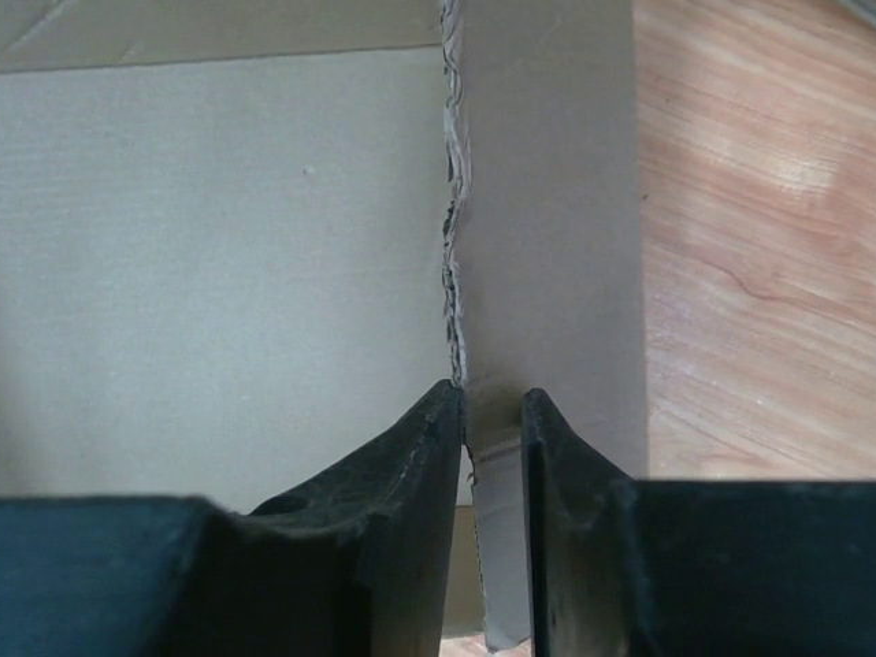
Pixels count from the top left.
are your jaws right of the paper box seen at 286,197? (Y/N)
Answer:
Y
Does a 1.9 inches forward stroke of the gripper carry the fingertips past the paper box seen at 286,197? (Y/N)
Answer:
N
